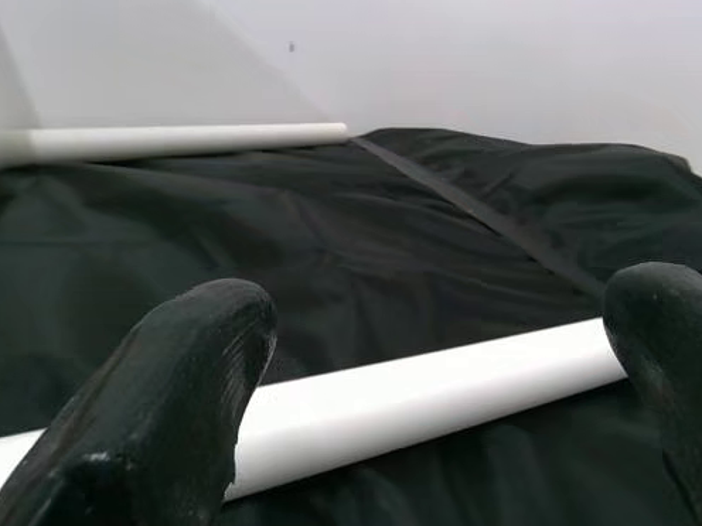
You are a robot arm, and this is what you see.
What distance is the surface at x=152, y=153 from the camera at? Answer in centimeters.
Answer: Estimated at 59.6 cm.
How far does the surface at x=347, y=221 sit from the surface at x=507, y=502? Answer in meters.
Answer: ~0.249 m
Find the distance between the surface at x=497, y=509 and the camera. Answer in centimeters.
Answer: 17.2 cm or so.
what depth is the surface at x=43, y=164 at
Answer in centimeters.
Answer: Roughly 54.8 cm.
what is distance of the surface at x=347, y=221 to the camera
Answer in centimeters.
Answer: It's about 39.6 cm away.
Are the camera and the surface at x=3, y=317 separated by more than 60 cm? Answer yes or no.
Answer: No.
